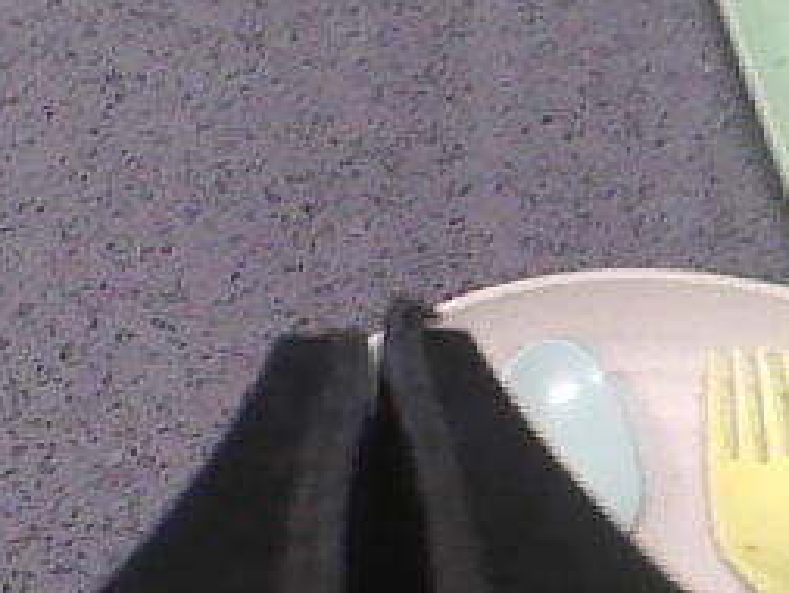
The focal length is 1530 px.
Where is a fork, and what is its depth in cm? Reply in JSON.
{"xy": [774, 504], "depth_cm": 32.1}
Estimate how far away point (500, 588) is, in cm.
8.0
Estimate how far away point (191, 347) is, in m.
0.363
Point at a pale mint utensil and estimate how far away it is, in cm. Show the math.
Location: (566, 394)
Edges: (529, 347), (642, 496)
Span in pixels = √((642 - 529)² + (496 - 347)²) = 187 px
Actual span ≈ 3.9 cm
Depth = focal length × actual span / span in pixels = 1530 × 3.9 / 187 = 31.9 cm
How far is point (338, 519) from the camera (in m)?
0.090
